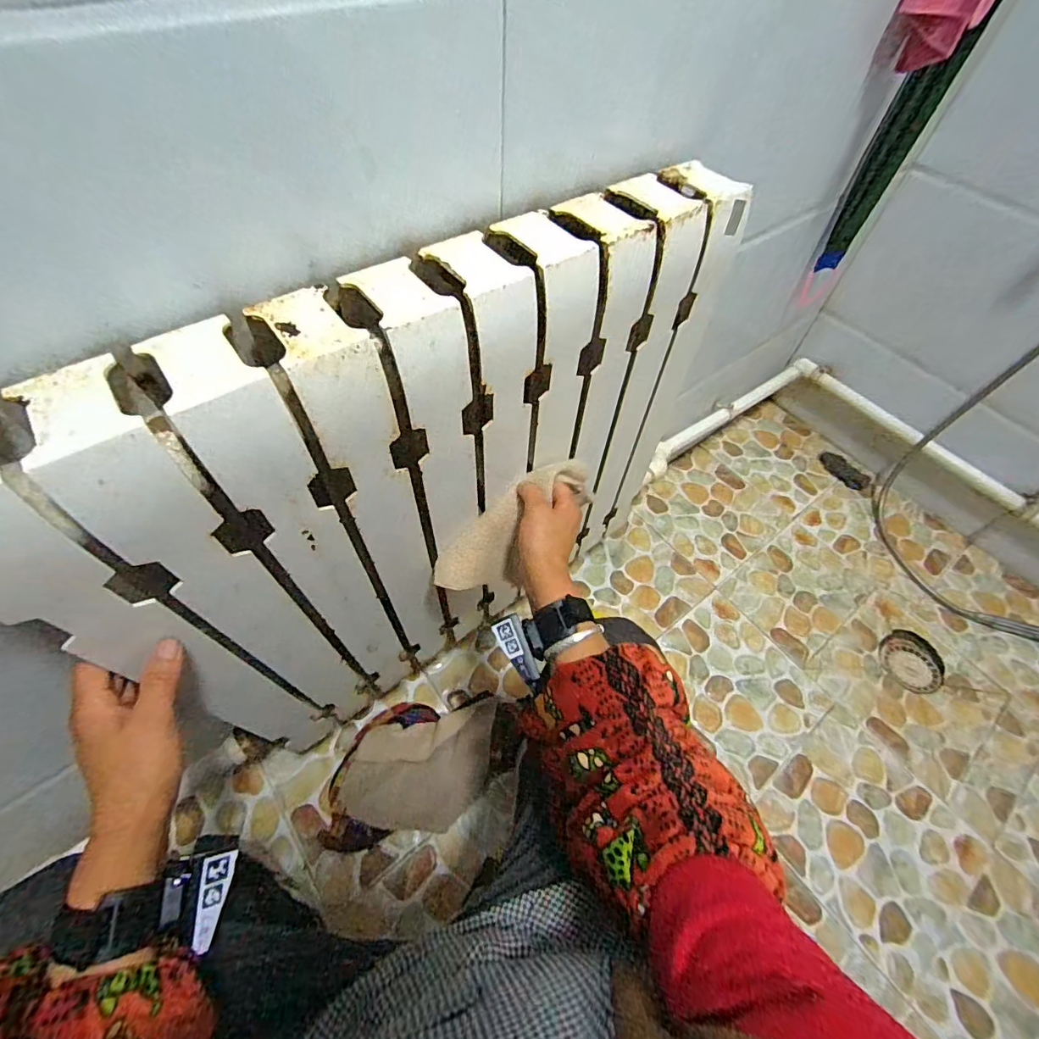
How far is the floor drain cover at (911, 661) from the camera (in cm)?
100.5
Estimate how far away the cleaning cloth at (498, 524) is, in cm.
56.5
